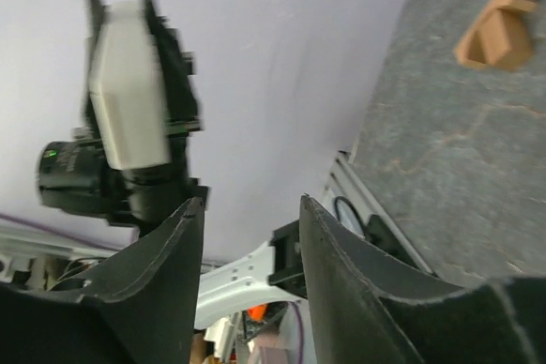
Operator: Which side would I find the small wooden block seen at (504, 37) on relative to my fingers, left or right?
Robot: Right
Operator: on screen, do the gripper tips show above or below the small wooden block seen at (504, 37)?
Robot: Below
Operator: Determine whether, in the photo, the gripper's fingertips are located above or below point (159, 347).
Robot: Above
